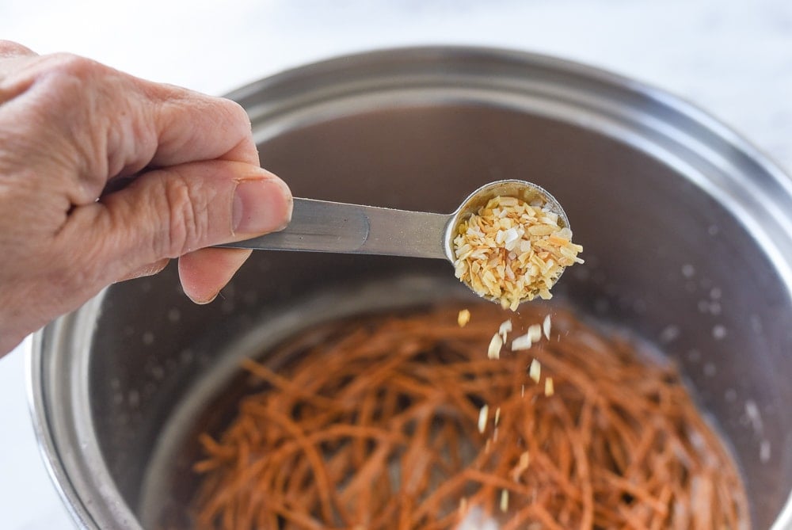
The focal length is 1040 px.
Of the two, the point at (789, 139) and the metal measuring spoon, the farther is the point at (789, 139).
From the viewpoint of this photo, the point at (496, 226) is 10.5 in away.
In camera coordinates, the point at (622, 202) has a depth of 13.3 in.
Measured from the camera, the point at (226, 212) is 9.3 in away.
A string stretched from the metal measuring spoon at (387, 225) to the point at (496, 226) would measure 1.2 in.
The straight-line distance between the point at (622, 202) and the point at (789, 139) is 2.6 in.
